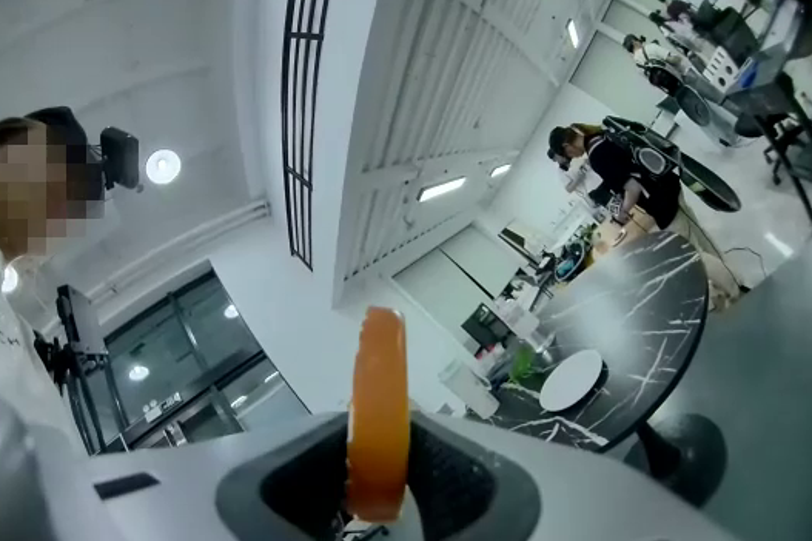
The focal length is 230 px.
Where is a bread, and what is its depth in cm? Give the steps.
Pixel: (379, 384)
Endpoints: (348, 415), (409, 415)
Span in pixels = 409 - 348 = 61 px
Real span: about 2.2 cm
Depth = focal length * real span / span in pixels = 230 * 2.2 / 61 = 8.3 cm
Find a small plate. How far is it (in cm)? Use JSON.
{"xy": [572, 381], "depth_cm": 37.1}
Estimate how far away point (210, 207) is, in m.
3.476
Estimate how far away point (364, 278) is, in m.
4.037
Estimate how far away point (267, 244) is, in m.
4.028
